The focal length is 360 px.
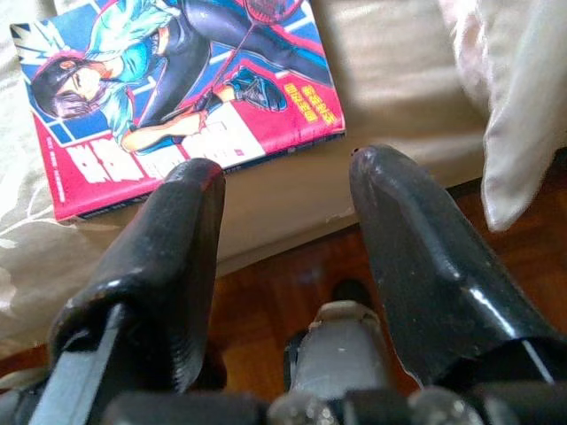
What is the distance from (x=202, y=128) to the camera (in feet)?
0.772

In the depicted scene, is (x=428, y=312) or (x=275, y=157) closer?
(x=428, y=312)

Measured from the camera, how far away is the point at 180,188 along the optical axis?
0.236 ft

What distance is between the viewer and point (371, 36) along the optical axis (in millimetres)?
222

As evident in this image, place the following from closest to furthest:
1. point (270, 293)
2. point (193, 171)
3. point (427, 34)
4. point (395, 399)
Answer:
point (395, 399) → point (193, 171) → point (427, 34) → point (270, 293)

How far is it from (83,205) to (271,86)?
155mm

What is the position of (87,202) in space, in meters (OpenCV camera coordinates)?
(-0.137, -0.006, 0.249)

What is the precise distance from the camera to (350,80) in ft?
0.738

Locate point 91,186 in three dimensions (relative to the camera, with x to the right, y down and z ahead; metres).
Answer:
(-0.134, -0.017, 0.249)

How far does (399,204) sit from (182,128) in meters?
0.199

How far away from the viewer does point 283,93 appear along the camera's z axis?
8.98 inches

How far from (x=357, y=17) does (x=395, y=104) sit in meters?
0.061

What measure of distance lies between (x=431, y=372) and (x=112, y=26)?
29.0 centimetres

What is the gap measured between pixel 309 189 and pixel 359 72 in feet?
0.271

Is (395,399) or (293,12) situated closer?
(395,399)

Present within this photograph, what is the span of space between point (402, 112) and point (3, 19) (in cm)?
30.5

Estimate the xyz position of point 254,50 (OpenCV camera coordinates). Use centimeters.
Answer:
(-1.8, -10.6, 23.2)

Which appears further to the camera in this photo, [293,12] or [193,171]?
[293,12]

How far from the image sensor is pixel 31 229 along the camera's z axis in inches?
10.23

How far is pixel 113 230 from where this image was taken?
25.7 cm

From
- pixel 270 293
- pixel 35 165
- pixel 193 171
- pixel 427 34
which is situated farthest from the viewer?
pixel 270 293

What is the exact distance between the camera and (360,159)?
93 mm

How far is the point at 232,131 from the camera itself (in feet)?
0.762
